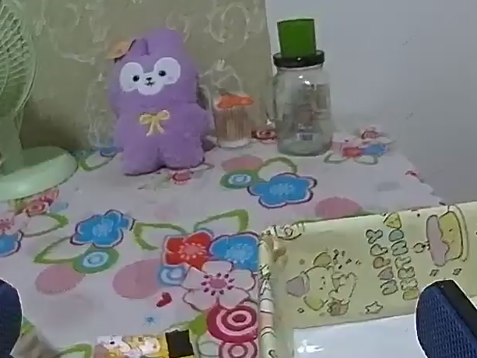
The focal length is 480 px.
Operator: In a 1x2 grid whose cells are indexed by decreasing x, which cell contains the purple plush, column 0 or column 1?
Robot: Column 1.
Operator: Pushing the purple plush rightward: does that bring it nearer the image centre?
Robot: Yes.
